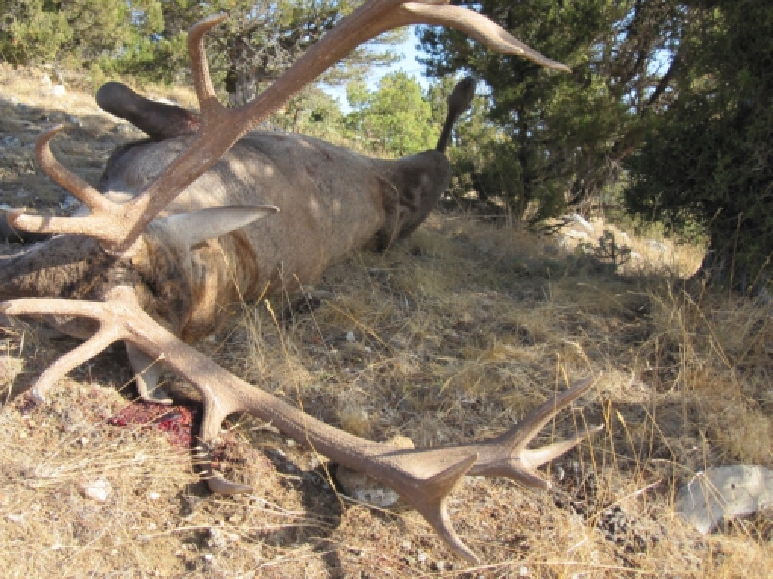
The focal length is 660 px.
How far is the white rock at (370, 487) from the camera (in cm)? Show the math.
Opposite edges: (342, 491), (413, 441)
Physical span ≈ 34.3 cm
Span in the image = √((413 − 342)² + (491 − 441)²) = 87 px
Distance from the camera = focal length × physical span / span in the image = 660 × 34.3 / 87 = 260.2 cm
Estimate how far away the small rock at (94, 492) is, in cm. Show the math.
Opposite edges: (80, 490), (112, 490)
Physical span ≈ 12.1 cm
Span in the image = 112 − 80 = 32 px
Distance from the camera = focal length × physical span / span in the image = 660 × 12.1 / 32 = 249.6 cm
